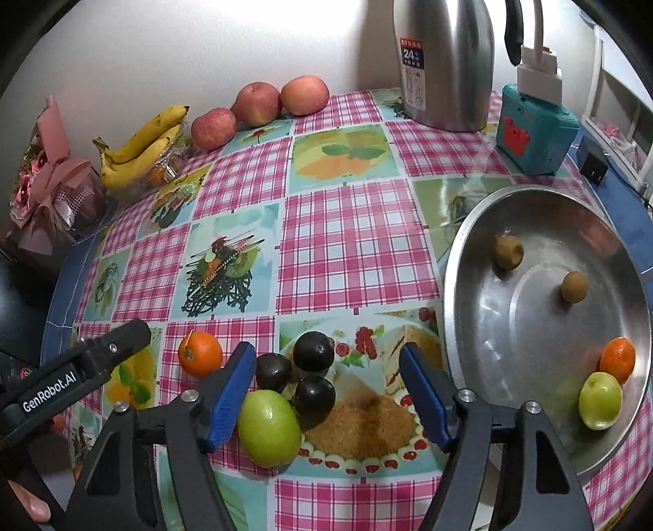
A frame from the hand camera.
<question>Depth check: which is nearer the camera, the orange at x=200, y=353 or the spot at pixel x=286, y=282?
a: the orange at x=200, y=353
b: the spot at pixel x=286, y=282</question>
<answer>a</answer>
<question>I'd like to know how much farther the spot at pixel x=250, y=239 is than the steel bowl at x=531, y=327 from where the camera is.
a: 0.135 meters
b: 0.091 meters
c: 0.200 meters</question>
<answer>b</answer>
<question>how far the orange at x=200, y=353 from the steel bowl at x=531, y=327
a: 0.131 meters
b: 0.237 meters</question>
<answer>b</answer>
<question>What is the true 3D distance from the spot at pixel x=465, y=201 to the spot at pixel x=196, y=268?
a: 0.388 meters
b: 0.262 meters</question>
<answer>b</answer>
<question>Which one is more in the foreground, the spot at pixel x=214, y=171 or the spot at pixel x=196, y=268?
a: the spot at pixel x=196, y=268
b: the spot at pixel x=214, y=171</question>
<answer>a</answer>
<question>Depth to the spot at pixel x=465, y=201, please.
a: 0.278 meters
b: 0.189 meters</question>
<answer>b</answer>
